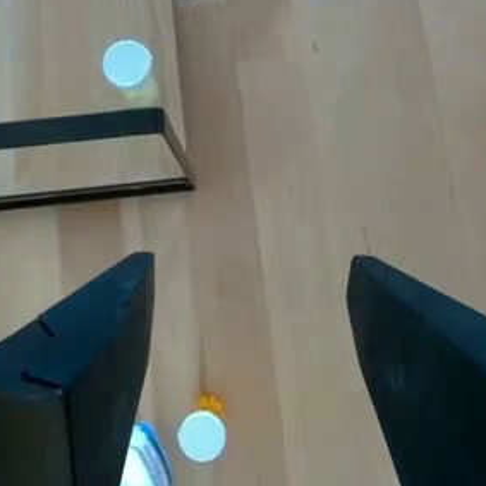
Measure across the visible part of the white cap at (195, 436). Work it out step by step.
Physical span ≈ 2.8 cm
Endpoints: (177, 436), (225, 436)
Span in the image = 225 - 177 = 48 px
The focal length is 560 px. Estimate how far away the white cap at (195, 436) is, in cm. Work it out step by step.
Distance from the camera = focal length × physical span / span in the image = 560 × 2.8 / 48 = 32.7 cm
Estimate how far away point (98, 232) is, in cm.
40.3
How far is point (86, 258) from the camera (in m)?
0.401
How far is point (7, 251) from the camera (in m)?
0.403
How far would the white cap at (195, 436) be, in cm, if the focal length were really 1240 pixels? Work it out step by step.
Distance from the camera = focal length × physical span / span in the image = 1240 × 2.8 / 48 = 72.3 cm
